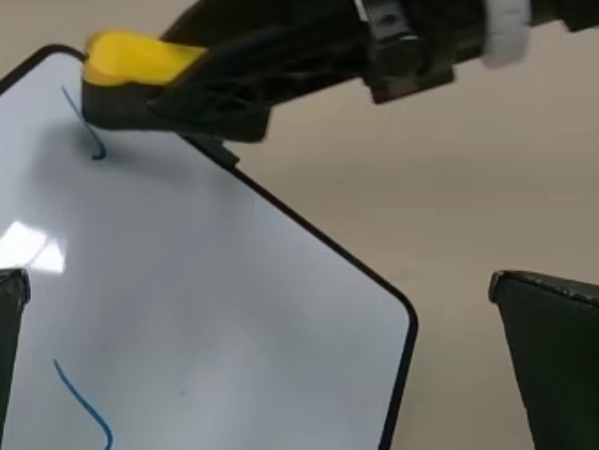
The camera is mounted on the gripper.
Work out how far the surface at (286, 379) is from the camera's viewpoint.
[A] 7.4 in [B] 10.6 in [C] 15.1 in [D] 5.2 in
B
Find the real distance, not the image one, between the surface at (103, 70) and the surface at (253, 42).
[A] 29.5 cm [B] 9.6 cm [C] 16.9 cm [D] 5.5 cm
D
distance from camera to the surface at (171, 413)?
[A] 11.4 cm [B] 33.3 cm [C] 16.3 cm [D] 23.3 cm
D
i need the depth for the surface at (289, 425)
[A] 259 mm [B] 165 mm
A
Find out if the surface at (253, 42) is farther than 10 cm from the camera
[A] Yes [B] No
A
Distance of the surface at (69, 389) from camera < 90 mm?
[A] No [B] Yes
A
